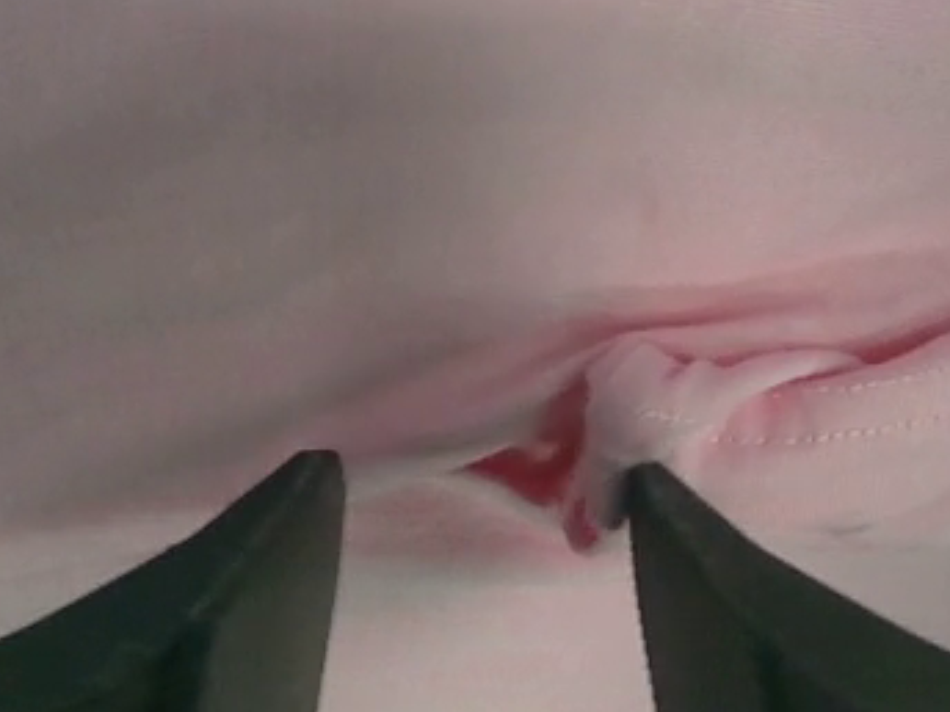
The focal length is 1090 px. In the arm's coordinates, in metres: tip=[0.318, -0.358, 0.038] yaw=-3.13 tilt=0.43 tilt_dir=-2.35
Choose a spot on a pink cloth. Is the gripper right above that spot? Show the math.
Pink cloth: at (106, 147)
Spot straight below the gripper: (457, 444)
Error right in the image: about -0.040 m
Error up in the image: about 0.050 m
Image right, in the arm's axes = (cos(yaw), sin(yaw)) = (cos(-3.13), sin(-3.13)) = (-1.000, -0.012)
Image up, in the arm's axes = (-sin(yaw), cos(yaw)) = (0.012, -1.000)
Move = error right * image right + error up * image up = -0.040 * (-1.000, -0.012) + 0.050 * (0.012, -1.000) = (0.041, -0.050) m
New position = tip + move = (0.318, -0.358) + (0.041, -0.050) = (0.359, -0.408) m
Length of the move = sqrt(0.041^2 + (-0.050)^2) = 0.065 m
Lined up (within 0.02 m)? 0.065 >= 0.02, so no
